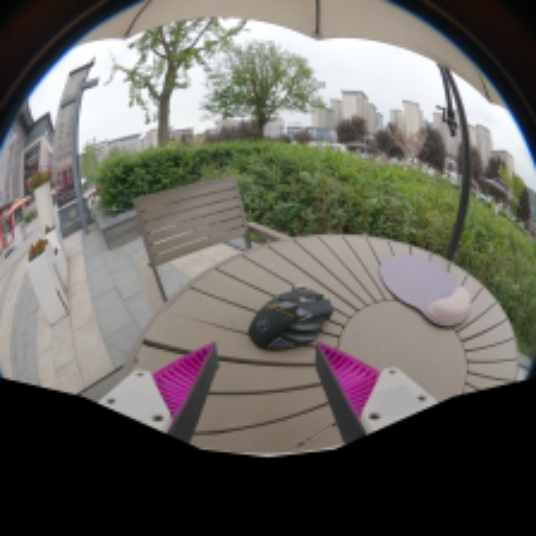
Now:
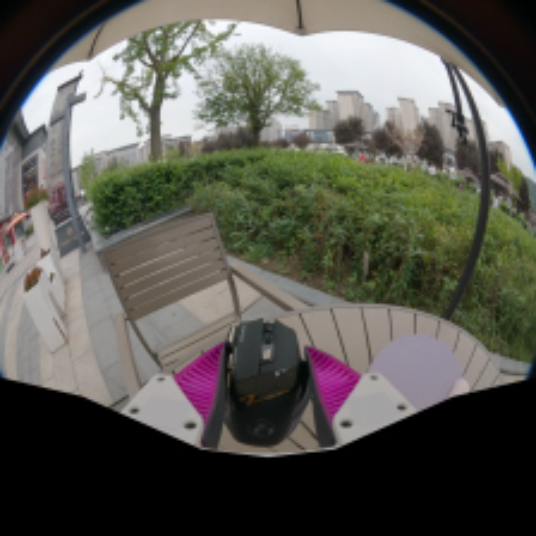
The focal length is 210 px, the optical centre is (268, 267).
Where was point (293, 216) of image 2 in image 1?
[297, 199]
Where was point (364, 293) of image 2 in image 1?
hidden
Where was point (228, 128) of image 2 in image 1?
[231, 121]
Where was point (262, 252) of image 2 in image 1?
hidden
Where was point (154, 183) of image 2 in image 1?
[163, 166]
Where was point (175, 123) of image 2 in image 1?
[181, 114]
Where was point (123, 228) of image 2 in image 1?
[129, 208]
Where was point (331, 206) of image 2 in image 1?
[333, 191]
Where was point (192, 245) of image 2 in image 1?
[216, 202]
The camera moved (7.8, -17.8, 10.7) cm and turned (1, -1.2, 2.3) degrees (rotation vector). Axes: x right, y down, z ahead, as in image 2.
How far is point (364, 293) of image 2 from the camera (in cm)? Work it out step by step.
Match in image 1: hidden, so can't triangulate
Depth: about 150.5 cm
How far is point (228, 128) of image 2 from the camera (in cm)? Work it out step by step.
Match in image 1: (231, 121)
Lens distortion: too large to triangulate
Depth: about 479.1 cm
